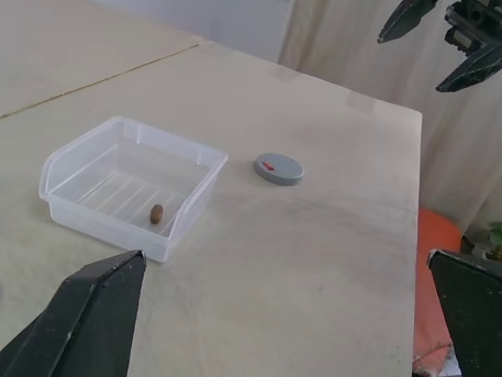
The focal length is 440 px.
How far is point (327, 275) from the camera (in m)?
0.321
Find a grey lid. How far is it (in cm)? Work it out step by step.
Position in the image: (279, 169)
Edge pixels: (254, 161), (301, 177)
Apparent size = sqrt((301 - 254)^2 + (177 - 161)^2) = 50 px
True size ≈ 4.8 cm
Depth = focal length * true size / apparent size = 440 * 4.8 / 50 = 42.2 cm
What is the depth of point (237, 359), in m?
0.242
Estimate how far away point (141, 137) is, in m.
0.351
